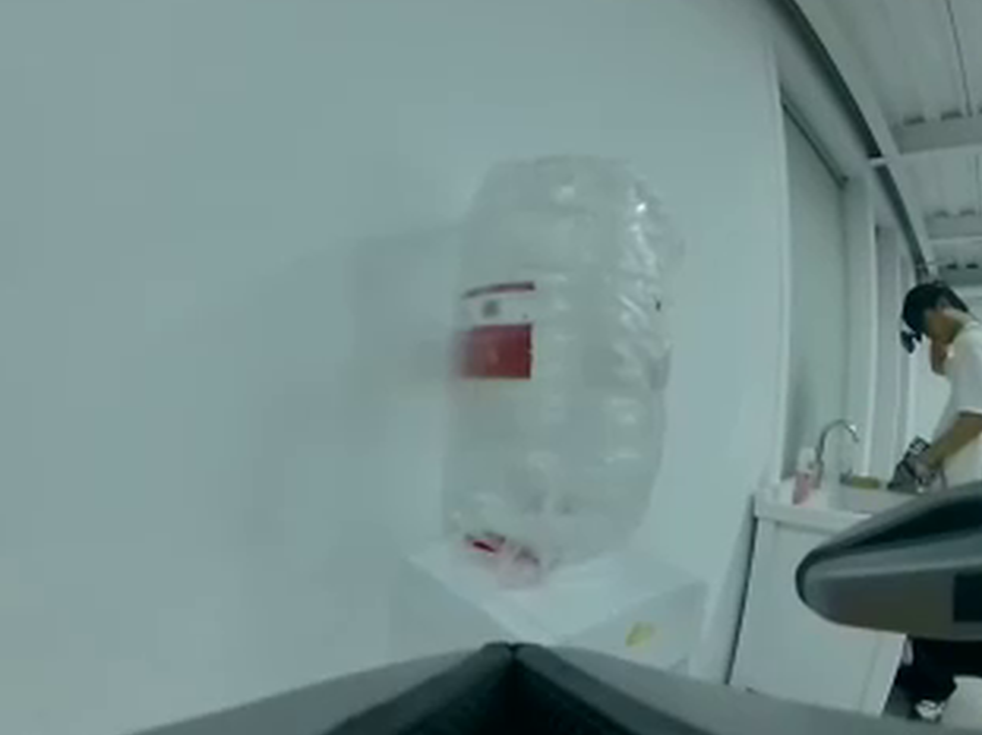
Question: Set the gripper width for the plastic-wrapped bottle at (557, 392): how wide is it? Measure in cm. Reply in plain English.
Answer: Around 23.7 cm across.

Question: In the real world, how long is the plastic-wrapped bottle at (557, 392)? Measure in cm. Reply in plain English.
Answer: It's 46.5 cm long.

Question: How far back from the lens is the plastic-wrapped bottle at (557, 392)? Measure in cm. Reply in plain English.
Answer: 47.8 cm.

